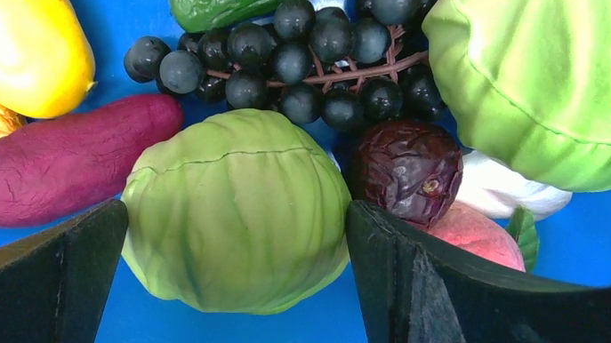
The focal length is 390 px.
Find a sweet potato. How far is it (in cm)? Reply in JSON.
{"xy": [55, 167], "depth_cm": 17.0}
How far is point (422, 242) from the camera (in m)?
0.096
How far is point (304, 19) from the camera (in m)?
0.157
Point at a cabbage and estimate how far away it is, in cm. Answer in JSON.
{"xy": [236, 195], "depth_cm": 12.7}
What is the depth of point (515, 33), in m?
0.110
